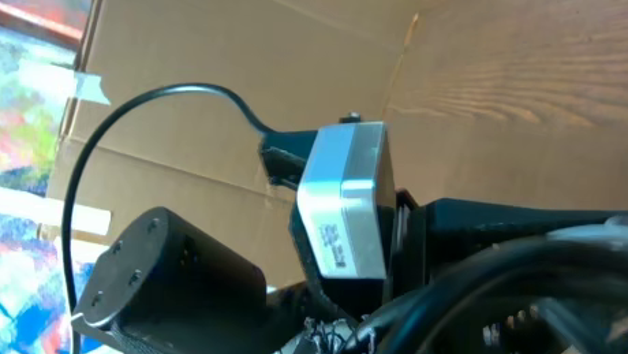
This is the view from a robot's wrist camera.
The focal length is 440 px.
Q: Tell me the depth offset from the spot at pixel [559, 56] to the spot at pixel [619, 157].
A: around -11.2 cm
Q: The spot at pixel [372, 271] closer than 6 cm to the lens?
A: no
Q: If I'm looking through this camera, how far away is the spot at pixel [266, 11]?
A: around 88.6 cm
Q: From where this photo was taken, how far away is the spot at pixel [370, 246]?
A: around 14.2 cm
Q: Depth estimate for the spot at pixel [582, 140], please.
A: around 40.4 cm
